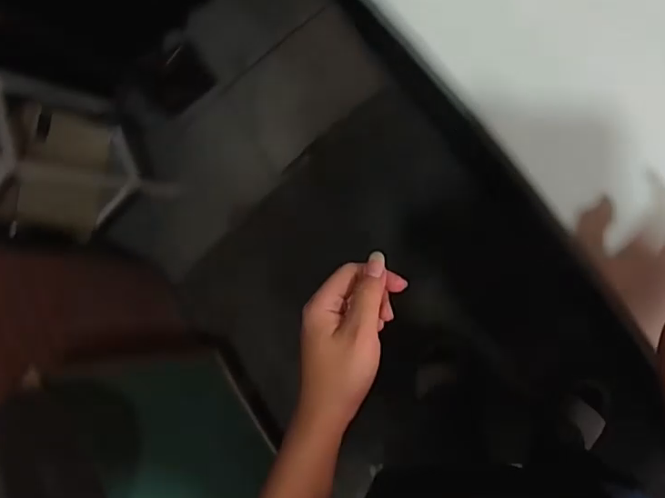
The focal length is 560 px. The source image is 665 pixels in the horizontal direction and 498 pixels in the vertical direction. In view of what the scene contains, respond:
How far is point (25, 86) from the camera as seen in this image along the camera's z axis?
1.35 meters

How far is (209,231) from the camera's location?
1.61 metres

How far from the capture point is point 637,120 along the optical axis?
43.0 centimetres

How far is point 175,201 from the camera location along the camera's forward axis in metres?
1.71

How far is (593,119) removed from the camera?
44.5cm

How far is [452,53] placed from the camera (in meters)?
0.50

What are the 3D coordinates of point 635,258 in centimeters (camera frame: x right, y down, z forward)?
(25.1, 0.1, 42.0)

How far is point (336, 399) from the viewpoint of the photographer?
0.39 metres

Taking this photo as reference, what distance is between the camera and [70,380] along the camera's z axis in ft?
3.11

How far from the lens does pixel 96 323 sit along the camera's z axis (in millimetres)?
1214
